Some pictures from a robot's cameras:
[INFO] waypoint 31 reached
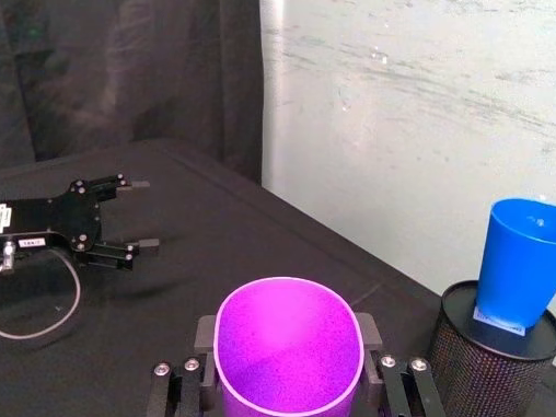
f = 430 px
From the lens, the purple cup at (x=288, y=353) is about 17.4 cm away.
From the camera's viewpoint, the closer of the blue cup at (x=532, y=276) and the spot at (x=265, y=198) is the blue cup at (x=532, y=276).
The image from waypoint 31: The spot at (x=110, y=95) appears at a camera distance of 80.0 cm.
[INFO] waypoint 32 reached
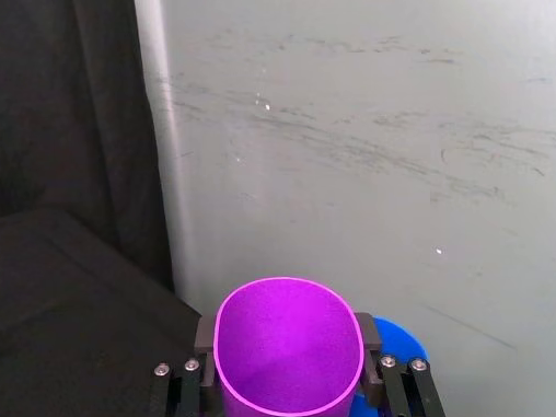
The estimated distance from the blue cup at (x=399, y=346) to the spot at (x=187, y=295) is 101.1 cm.
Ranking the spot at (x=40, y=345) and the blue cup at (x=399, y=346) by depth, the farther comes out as the spot at (x=40, y=345).
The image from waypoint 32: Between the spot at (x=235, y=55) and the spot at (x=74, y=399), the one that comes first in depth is the spot at (x=74, y=399).
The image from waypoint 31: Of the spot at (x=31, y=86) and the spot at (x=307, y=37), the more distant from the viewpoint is the spot at (x=307, y=37).
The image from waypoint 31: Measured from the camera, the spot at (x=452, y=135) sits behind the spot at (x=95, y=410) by 37.2 cm.
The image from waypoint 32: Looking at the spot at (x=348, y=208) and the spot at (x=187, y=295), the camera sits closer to the spot at (x=348, y=208).
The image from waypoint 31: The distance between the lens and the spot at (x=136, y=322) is 43.9 cm.
